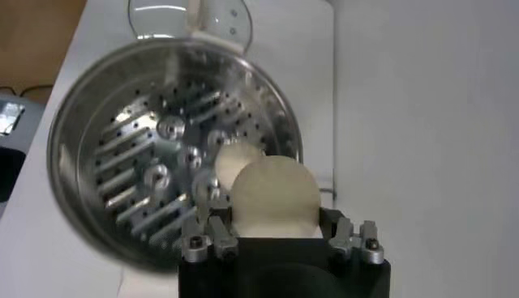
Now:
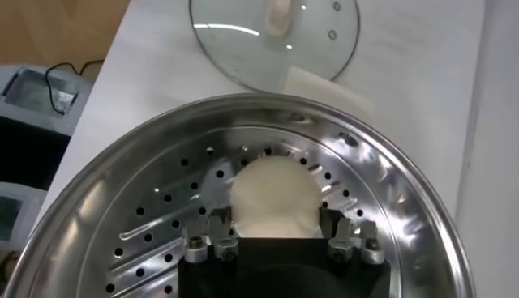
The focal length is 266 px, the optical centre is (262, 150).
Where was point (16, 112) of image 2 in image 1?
out of view
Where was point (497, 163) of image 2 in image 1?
[356, 118]
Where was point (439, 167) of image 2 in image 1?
[325, 128]
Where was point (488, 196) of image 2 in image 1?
[354, 140]
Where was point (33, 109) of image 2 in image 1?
out of view
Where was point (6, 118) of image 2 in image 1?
out of view
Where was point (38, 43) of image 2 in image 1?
out of view
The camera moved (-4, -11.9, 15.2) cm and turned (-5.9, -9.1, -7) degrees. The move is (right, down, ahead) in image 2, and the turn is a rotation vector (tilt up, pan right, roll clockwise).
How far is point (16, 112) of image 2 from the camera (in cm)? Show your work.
Match in image 1: out of view, so can't triangulate
Estimated depth ~ 75.3 cm
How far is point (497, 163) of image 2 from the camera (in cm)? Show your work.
Match in image 1: (356, 118)
Lens distortion: small
Corrected for the turn = (356, 118) rotated by (5.9, 9.1, 7) degrees = (414, 102)
Disparity in x = 414 - 497 = -83 px
Pixels from centre = 414 - 262 = 152 px
Depth = (focal length * move right - pixels from centre * move ahead) / disparity = (266 * (-4) - 152 * 15.2) / (-83) = (-1064 - 2310.4) / (-83) = -3374.4 / (-83) = 40.7 cm
